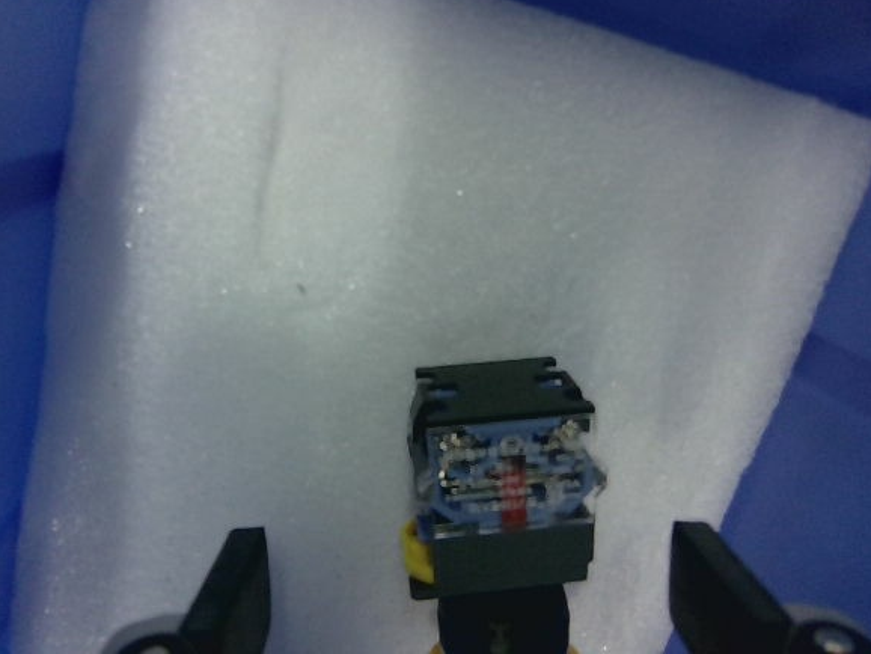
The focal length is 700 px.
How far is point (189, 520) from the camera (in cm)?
18.2
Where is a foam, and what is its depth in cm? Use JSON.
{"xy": [353, 171], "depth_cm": 16.5}
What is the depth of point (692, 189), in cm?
17.7
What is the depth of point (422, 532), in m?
0.168
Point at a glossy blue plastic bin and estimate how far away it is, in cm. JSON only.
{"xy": [785, 6], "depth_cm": 14.3}
